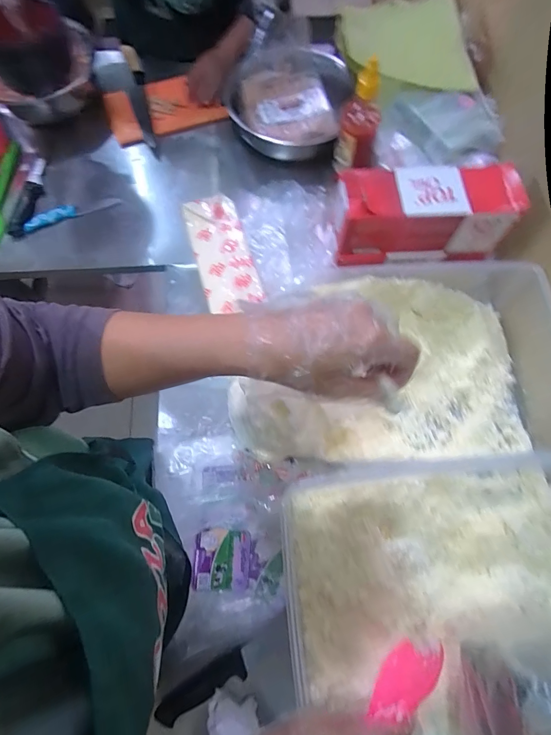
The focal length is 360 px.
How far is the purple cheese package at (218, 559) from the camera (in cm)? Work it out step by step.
Edges: (220, 527), (220, 590)
True span ≈ 8.9 cm
Span in the image = 590 − 527 = 63 px
Depth = focal length × true span / span in the image = 360 × 8.9 / 63 = 50.9 cm
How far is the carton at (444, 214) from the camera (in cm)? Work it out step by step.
Edges: (342, 215), (528, 208)
True span ≈ 29.1 cm
Span in the image = √((528 − 342)² + (215 − 208)²) = 186 px
Depth = focal length × true span / span in the image = 360 × 29.1 / 186 = 56.3 cm
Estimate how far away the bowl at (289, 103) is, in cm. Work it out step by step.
Edges: (225, 95), (352, 95)
True span ≈ 26.0 cm
Span in the image = 352 − 225 = 127 px
Depth = focal length × true span / span in the image = 360 × 26.0 / 127 = 73.7 cm
